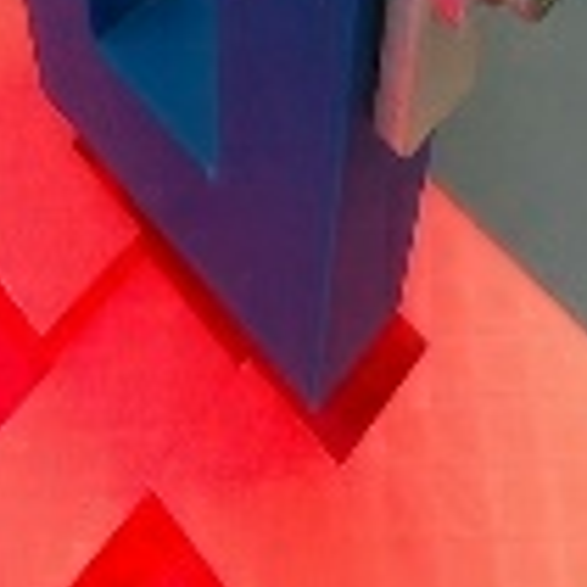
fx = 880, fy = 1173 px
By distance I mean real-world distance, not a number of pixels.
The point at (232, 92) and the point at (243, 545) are eighty-seven millimetres apart.
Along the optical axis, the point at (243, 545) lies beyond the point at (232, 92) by fifty-two millimetres.
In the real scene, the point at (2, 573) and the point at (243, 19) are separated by one hundred twenty-six millimetres, point to point.
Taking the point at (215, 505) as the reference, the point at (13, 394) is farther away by fifty-four millimetres.
